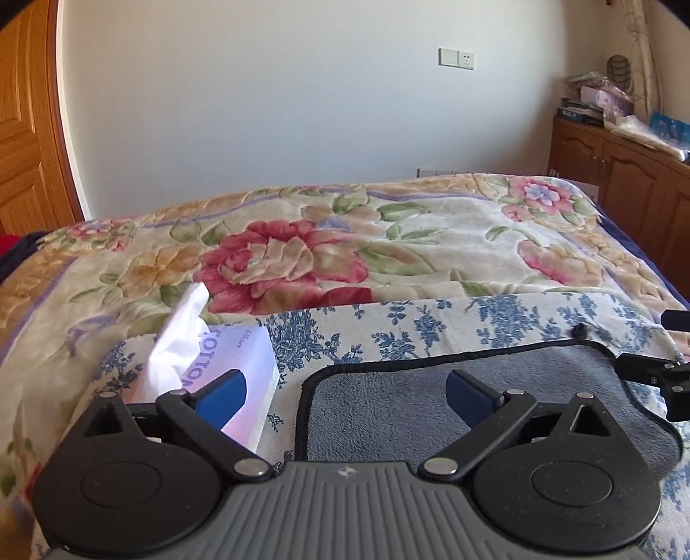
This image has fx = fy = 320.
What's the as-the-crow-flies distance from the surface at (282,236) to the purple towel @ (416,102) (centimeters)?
not in frame
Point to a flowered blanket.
(345,241)
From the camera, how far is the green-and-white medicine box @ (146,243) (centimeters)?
not in the image
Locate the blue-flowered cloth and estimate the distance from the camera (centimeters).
(388,328), 30.5 cm
